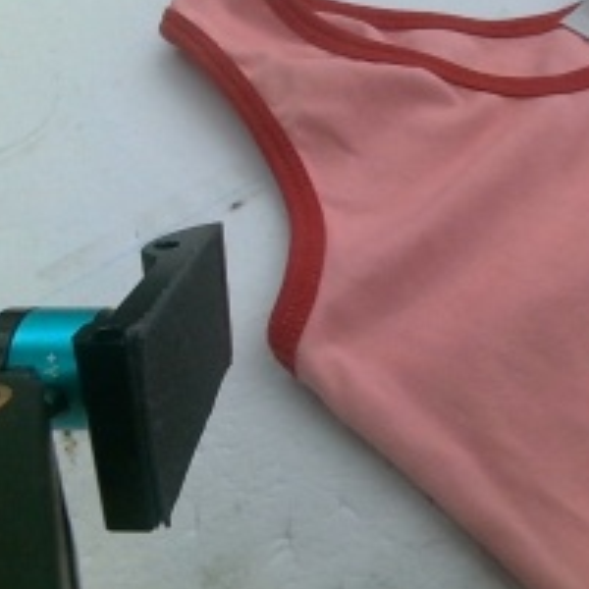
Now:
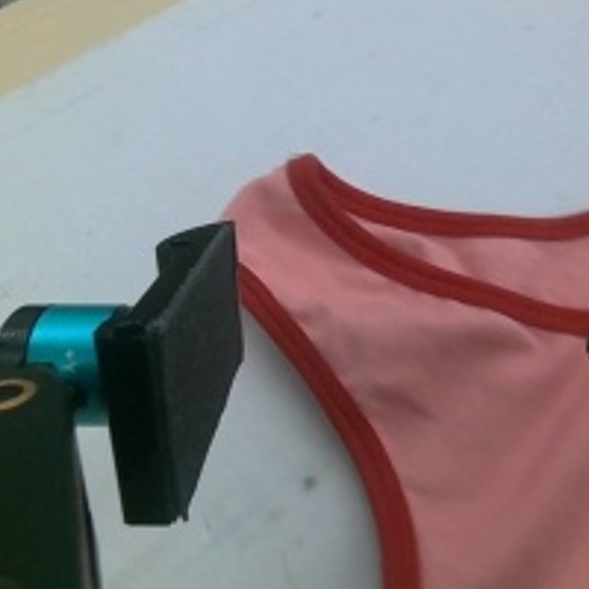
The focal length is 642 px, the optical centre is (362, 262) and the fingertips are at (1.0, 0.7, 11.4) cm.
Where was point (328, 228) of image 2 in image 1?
[279, 8]
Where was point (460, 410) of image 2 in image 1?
[381, 148]
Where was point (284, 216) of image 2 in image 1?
out of view
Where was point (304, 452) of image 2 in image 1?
[235, 182]
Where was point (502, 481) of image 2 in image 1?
[411, 199]
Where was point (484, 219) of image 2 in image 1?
[424, 15]
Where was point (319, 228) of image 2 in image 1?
[270, 8]
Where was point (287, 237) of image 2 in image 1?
[240, 17]
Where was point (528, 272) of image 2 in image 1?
[460, 53]
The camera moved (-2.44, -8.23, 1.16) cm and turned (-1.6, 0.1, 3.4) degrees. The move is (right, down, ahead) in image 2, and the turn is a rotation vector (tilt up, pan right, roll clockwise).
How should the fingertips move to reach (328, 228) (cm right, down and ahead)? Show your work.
Match in image 1: (279, 8)
Lens distortion: small
With the camera's turn undone = (279, 8) rotated by (1.6, -0.1, -3.4) degrees = (261, -8)
Shift in y = -8 - 228 = -236 px
Pixels from centre = -8 - 262 = -270 px
Depth = (focal length × move down - pixels from centre × move ahead) / shift = (642 × (-8.23) - (-270) × 1.16) / (-236) = (-5283.66 - (-313.2)) / (-236) = -4970.46 / (-236) = 21.1 cm
Right of the camera = (x - centre x) × depth / focal length = (328 - 362) × 21.1 / 642 = -1.1 cm
Down from the camera = (y - centre y) × depth / focal length = (228 - 262) × 21.1 / 642 = -1.1 cm
From the fingertips = (right, down, depth) - fingertips = (-1.1, -1.1, 21.1) - (1.0, 0.7, 11.4) = (-2.1, -1.8, 9.7) cm
If I closed now, would that point be between the fingertips? no
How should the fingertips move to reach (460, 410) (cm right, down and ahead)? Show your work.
Match in image 1: (381, 148)
Lens distortion: small
With the camera's turn undone = (381, 148) rotated by (1.6, -0.1, -3.4) degrees = (373, 129)
Shift in y = 129 - 410 = -281 px
Pixels from centre = 129 - 262 = -133 px
Depth = (focal length × move down - pixels from centre × move ahead) / shift = (642 × (-8.23) - (-133) × 1.16) / (-281) = (-5283.66 - (-154.28)) / (-281) = -5129.38 / (-281) = 18.3 cm
Right of the camera = (x - centre x) × depth / focal length = (460 - 362) × 18.3 / 642 = 2.8 cm
Down from the camera = (y - centre y) × depth / focal length = (410 - 262) × 18.3 / 642 = 4.2 cm
From the fingertips = (right, down, depth) - fingertips = (2.8, 4.2, 18.3) - (1.0, 0.7, 11.4) = (1.8, 3.5, 6.9) cm
If I closed now, would that point be between the fingertips? no
